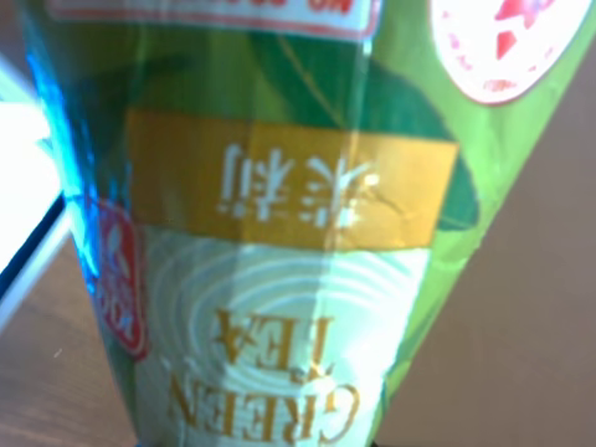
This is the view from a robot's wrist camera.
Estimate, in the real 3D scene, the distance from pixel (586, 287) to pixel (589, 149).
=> about 5.7 in
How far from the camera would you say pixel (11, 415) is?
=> about 7.3 in
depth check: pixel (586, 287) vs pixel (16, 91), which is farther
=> pixel (586, 287)
